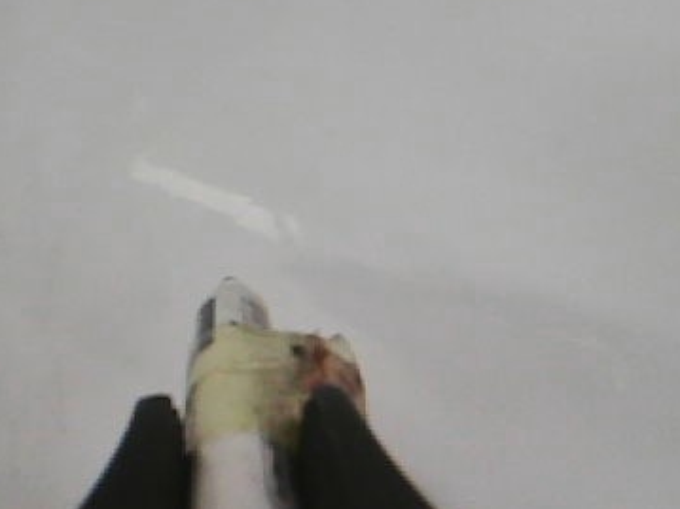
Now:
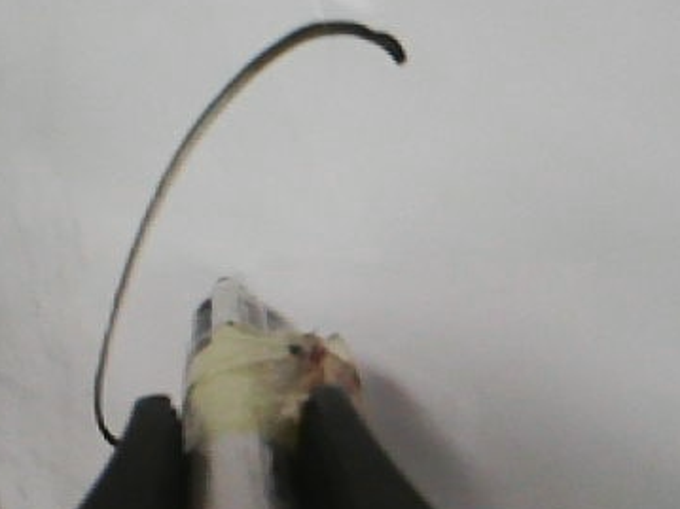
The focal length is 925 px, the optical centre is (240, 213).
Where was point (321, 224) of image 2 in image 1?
hidden
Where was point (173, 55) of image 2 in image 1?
[157, 254]
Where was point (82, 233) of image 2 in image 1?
[65, 404]
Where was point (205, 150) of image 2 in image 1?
[179, 329]
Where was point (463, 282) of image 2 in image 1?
[384, 429]
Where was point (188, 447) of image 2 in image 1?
on the gripper
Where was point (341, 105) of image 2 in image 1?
[291, 291]
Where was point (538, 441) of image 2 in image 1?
out of view
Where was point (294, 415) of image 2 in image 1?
on the gripper
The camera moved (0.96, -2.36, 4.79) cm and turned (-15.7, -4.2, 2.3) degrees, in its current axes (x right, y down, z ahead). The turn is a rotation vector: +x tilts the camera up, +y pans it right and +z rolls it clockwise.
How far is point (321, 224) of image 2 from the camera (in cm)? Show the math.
Match in image 1: hidden, so can't triangulate
Estimated depth ≈ 18.5 cm
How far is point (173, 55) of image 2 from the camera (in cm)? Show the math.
Match in image 1: (157, 254)
Lens distortion: small
With the camera's turn undone = (157, 254) rotated by (15.7, 4.2, -2.3) degrees = (221, -1)
Shift in y = -1 - 55 = -56 px
Pixels from centre = -1 - 213 = -214 px
Depth = (focal length * move down - pixels from centre * move ahead) / shift = (925 * (-2.36) - (-214) * 4.79) / (-56) = (-2183 - (-1025.06)) / (-56) = -1157.94 / (-56) = 20.7 cm
